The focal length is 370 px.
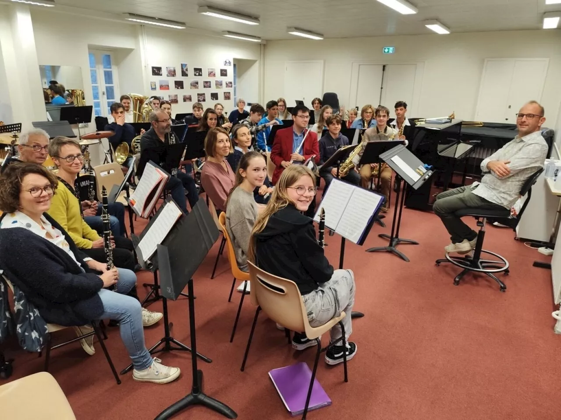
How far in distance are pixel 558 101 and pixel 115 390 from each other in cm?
998

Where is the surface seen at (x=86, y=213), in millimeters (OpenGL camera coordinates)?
(-1805, -35, -3408)

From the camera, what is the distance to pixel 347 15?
7.30 meters

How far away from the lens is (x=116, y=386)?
7.50 ft

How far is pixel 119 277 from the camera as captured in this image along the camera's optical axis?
2535 mm

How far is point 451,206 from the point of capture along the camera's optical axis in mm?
3574

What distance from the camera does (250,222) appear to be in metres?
2.71

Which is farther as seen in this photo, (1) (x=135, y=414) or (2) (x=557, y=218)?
(2) (x=557, y=218)

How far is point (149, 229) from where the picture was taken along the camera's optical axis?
6.82 feet

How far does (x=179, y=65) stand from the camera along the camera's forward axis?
9.80 metres

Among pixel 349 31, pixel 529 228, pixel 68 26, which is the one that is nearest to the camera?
pixel 529 228

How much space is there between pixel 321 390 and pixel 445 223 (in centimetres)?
230

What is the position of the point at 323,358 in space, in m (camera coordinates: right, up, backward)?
(0.30, -1.04, -2.57)

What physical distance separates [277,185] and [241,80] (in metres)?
11.8

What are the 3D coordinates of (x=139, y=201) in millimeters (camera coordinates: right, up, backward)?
(-1088, 62, -2820)

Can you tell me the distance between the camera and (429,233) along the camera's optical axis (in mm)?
4836

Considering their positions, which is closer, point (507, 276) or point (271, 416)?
point (271, 416)

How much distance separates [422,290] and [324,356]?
1.41 metres

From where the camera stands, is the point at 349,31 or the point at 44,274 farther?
the point at 349,31

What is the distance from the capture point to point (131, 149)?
5852 millimetres

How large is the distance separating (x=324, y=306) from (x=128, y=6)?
7.00 meters

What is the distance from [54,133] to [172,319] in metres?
3.76

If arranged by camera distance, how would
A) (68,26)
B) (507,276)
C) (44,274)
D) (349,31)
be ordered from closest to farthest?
1. (44,274)
2. (507,276)
3. (68,26)
4. (349,31)
